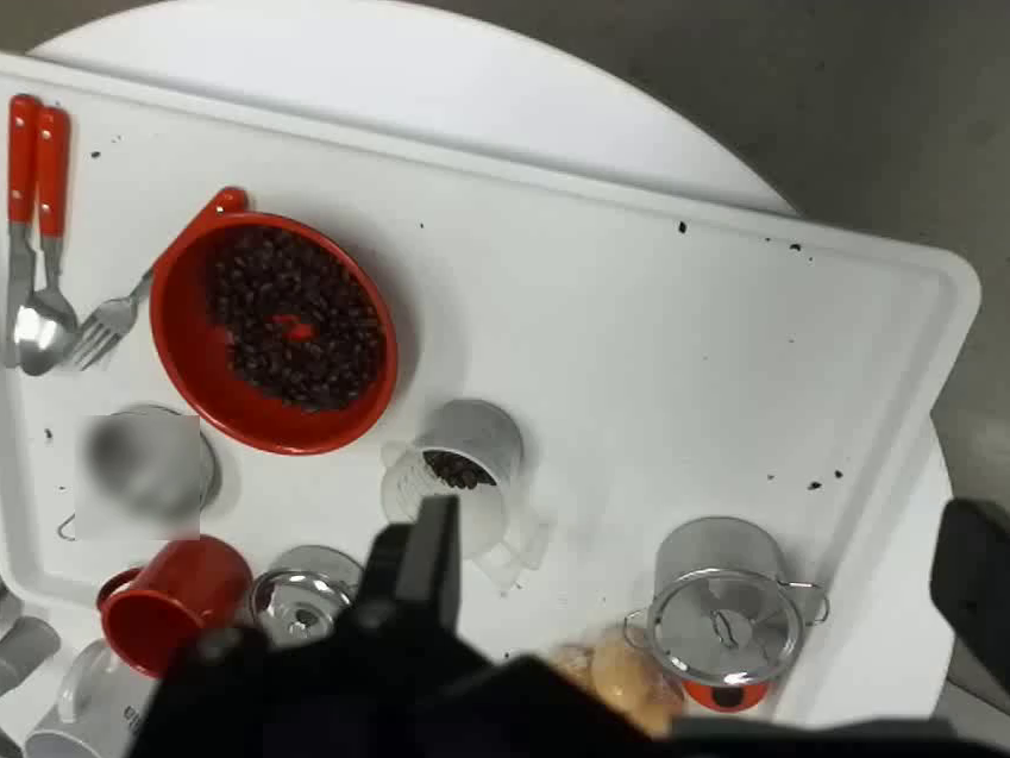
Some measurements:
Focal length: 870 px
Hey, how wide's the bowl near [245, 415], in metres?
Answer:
The true width of the bowl near [245, 415] is 0.167m.
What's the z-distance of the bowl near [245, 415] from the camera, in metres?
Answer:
Looking through the camera, the bowl near [245, 415] is about 0.604m away.
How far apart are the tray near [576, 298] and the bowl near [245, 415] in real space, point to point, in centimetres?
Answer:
A string stretched from the tray near [576, 298] to the bowl near [245, 415] would measure 24.3cm.
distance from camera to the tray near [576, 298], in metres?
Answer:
The tray near [576, 298] lies at roughly 0.560m from the camera.
